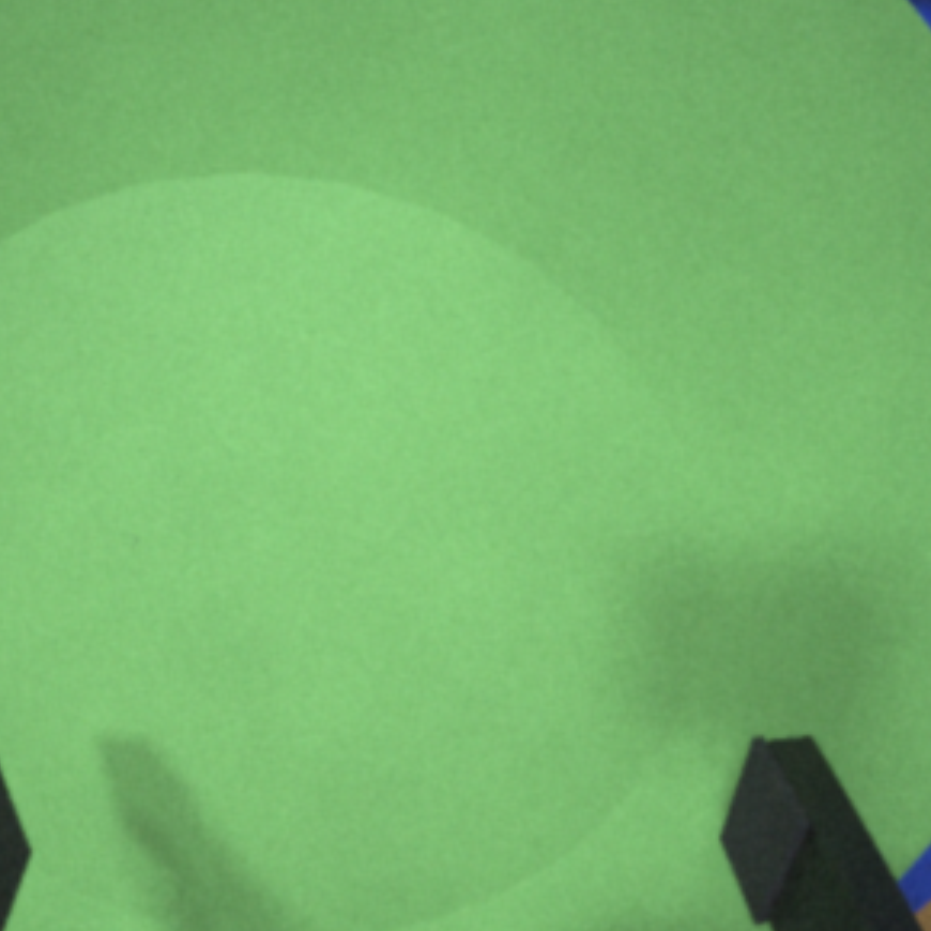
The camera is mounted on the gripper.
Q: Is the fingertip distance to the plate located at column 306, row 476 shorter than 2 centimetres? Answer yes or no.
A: no
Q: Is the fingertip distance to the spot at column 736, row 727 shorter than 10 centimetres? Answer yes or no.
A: yes
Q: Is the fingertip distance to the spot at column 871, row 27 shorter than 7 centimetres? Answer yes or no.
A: no
